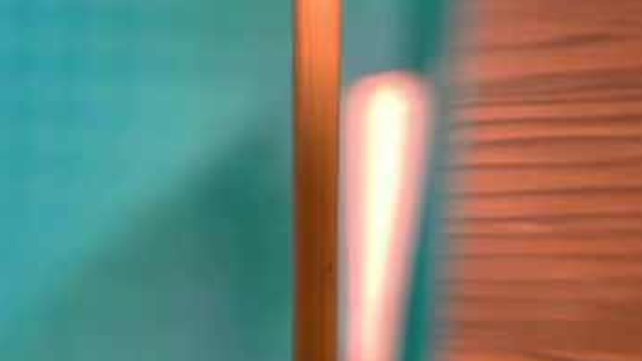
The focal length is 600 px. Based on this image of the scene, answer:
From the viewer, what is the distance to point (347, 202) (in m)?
0.212

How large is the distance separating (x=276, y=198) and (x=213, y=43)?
0.199 ft

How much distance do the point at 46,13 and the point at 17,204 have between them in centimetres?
7.0

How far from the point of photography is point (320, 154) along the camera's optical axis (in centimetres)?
9.4

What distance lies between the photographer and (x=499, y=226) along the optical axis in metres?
0.222

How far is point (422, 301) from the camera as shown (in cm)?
22.1

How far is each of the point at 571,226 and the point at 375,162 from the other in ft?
0.259

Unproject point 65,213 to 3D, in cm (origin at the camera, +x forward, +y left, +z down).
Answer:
(21.4, 9.3, 1.2)

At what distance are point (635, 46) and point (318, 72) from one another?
0.588ft

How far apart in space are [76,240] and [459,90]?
0.151 m

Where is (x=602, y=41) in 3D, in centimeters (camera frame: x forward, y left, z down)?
(22.5, -10.5, -5.2)

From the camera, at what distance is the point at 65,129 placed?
0.215m

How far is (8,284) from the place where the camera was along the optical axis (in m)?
0.213

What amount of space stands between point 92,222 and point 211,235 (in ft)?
0.143

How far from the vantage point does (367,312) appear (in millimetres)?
212

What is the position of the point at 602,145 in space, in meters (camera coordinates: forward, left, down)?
(0.224, -0.105, -0.013)

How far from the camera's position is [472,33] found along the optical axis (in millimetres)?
223

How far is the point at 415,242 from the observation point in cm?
22.0
